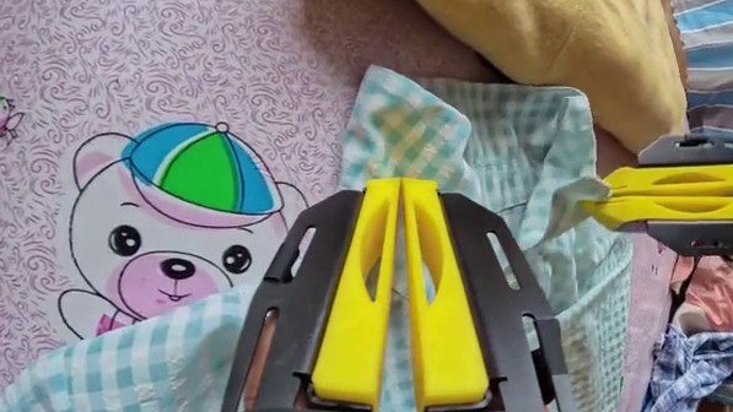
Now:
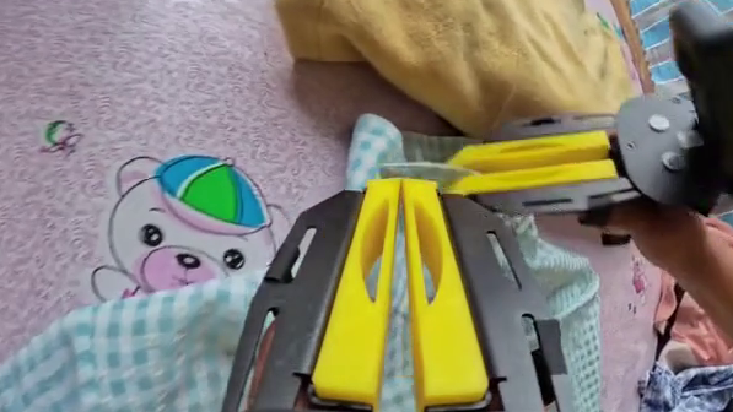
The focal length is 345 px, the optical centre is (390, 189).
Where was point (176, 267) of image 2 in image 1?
[162, 279]
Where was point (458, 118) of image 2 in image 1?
[508, 62]
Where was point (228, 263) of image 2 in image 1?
[231, 265]
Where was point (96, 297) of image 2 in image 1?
[68, 331]
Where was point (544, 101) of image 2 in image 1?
[605, 46]
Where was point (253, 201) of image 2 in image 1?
[257, 180]
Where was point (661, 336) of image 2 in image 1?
[675, 297]
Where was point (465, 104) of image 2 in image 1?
[521, 46]
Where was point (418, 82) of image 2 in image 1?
[466, 15]
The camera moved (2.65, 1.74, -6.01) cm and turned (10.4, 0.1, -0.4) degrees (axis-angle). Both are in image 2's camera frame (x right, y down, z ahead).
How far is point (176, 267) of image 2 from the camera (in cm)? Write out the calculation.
Same point in image 1: (162, 279)
Lens distortion: too large to triangulate
Estimated depth ≈ 19.2 cm
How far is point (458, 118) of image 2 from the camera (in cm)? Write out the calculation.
Same point in image 1: (508, 62)
Lens distortion: too large to triangulate
Estimated depth ≈ 31.4 cm
